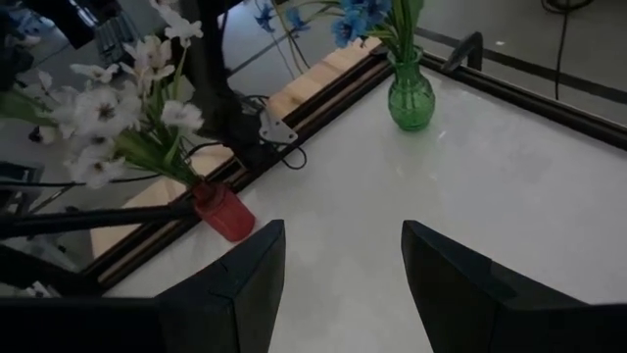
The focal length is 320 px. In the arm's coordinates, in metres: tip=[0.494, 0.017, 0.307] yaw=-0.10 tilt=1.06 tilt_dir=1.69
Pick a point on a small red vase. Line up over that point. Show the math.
Small red vase: at (224, 212)
Where the gripper would land: below the picture
Gap right in the picture ≈ -0.242 m
Gap up in the picture ≈ 0.194 m
Picture right, in the arm's axes = (cos(yaw), sin(yaw)) = (cos(-0.10), sin(-0.10)) = (0.995, -0.100)
Picture up, in the arm's axes = (-sin(yaw), cos(yaw)) = (0.100, 0.995)
Move = gap right · picture right + gap up · picture up = -0.242 · (0.995, -0.100) + 0.194 · (0.100, 0.995) = (-0.221, 0.217) m
New position = tip + move = (0.494, 0.017) + (-0.221, 0.217) = (0.273, 0.234) m
Length of the move = √((-0.221)² + 0.217²) = 0.310 m
Lined up to begin with (within 0.02 m)? 0.310 ≥ 0.02, so no
